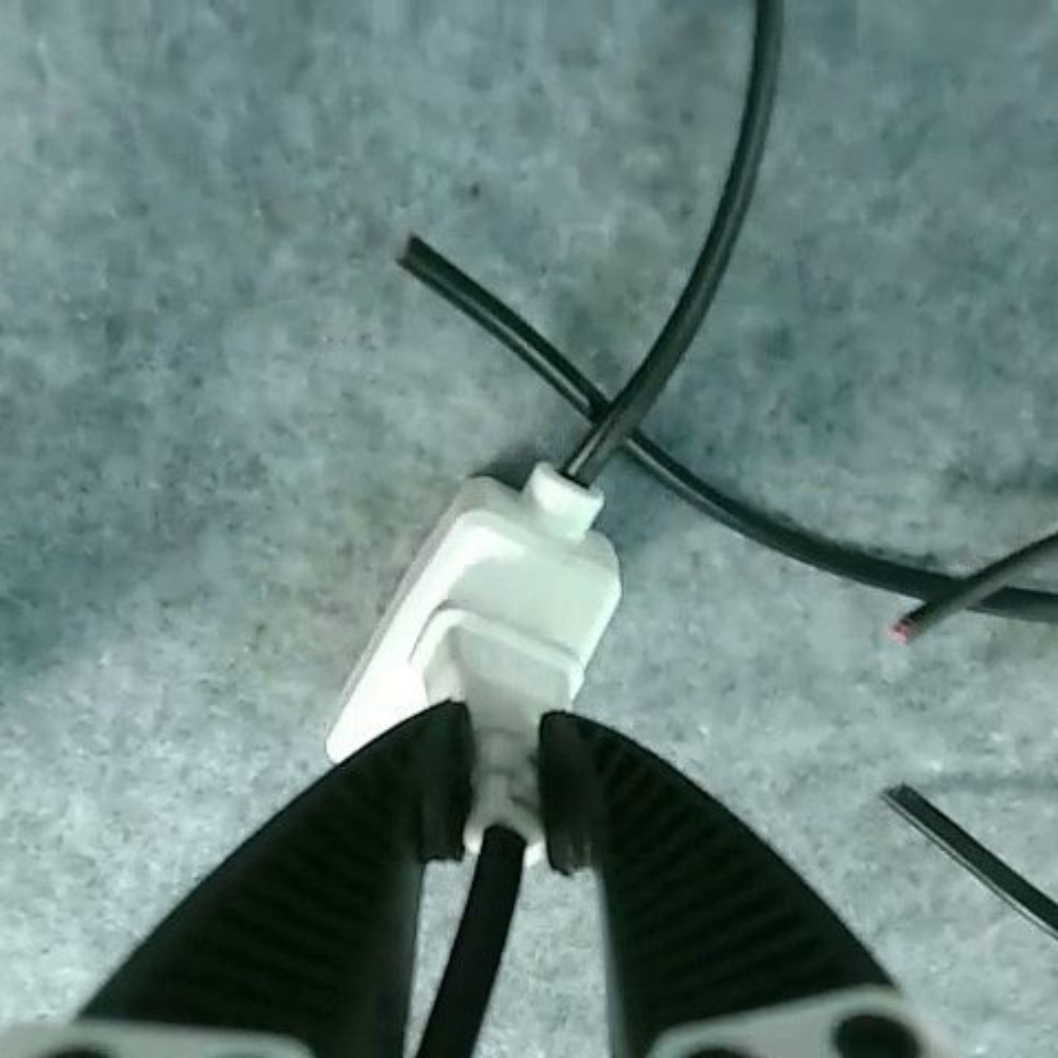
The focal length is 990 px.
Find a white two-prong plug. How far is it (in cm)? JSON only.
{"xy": [497, 618], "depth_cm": 13.8}
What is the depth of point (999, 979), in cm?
21.4
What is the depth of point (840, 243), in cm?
14.5
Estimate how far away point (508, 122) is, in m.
0.135
